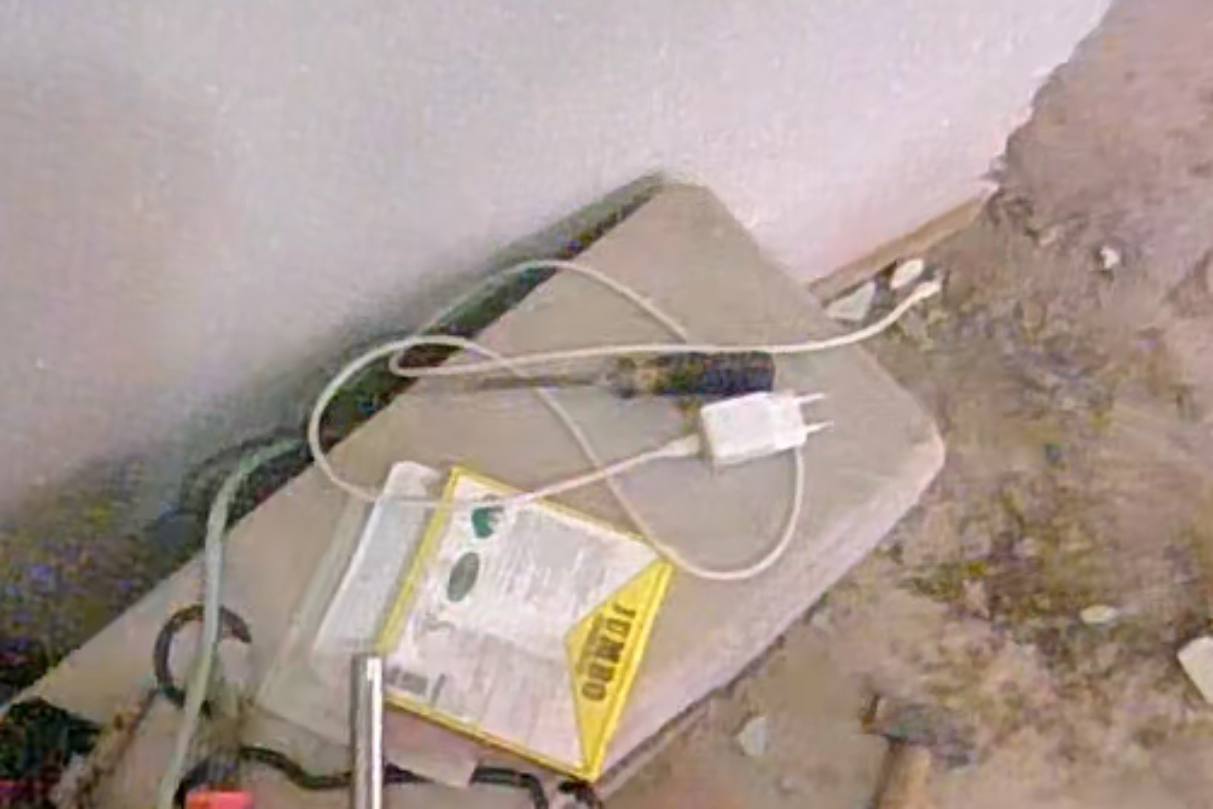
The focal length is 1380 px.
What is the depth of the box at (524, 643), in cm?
77.0
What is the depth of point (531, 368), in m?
0.808
